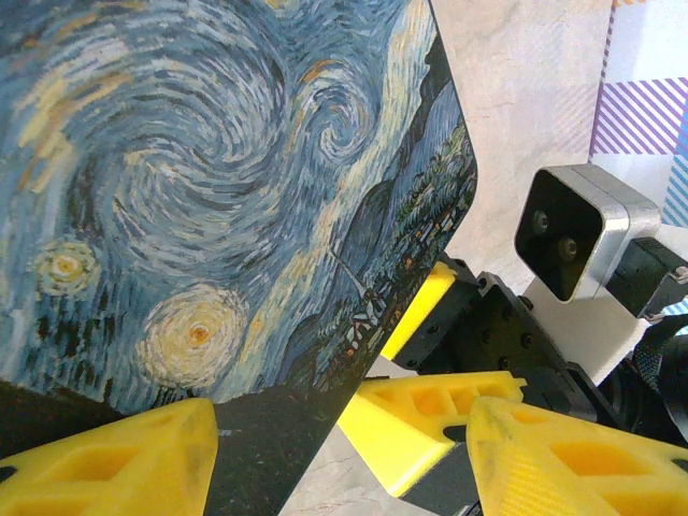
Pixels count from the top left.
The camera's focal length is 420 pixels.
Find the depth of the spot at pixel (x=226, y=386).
Maybe 9.6 centimeters.
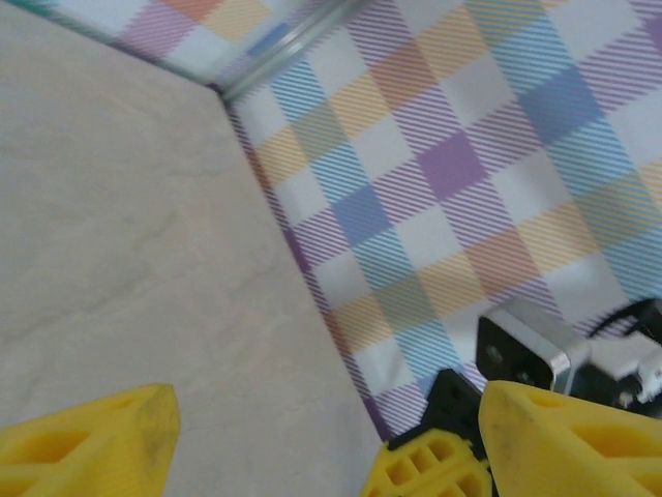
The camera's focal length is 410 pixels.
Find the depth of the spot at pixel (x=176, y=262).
Maybe 45.7 centimeters.
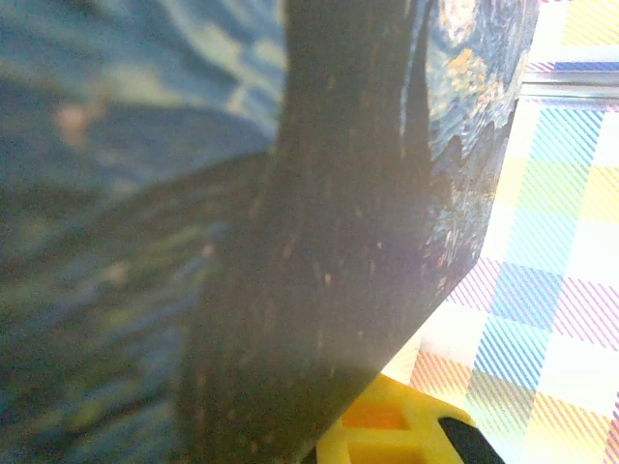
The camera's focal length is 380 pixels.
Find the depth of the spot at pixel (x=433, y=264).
Maybe 9.0 centimeters.
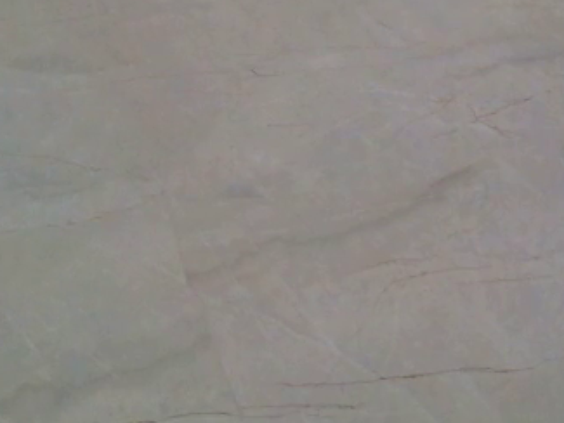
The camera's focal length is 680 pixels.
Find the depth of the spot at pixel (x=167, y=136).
Maybe 24.8 centimeters.
